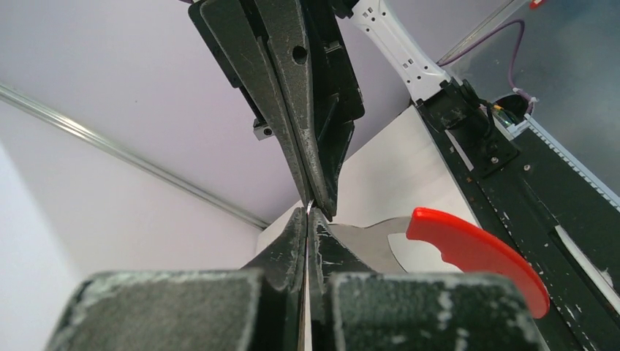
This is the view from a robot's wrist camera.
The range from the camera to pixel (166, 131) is 94.9 cm.
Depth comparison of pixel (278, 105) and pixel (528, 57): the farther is pixel (528, 57).
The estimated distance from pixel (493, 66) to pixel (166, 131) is 88.2 cm.
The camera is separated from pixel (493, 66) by 66.2 cm.
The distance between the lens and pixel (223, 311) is 3.2 cm.
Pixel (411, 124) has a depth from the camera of 78.6 cm.
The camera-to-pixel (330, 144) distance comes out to 18.4 cm.
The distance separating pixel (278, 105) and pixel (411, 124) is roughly 69.0 cm.
